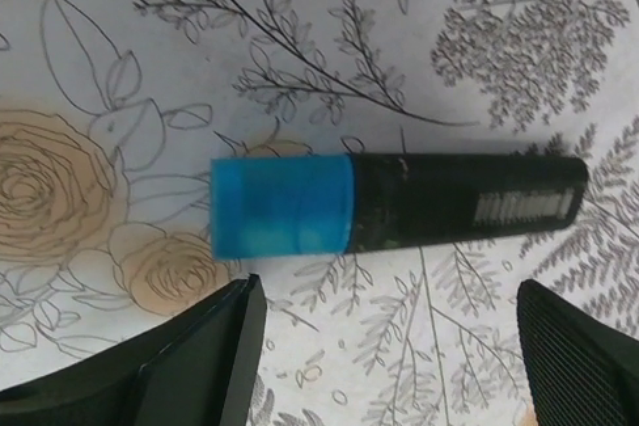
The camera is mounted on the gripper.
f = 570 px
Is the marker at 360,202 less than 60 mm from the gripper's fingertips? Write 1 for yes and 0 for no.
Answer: 1
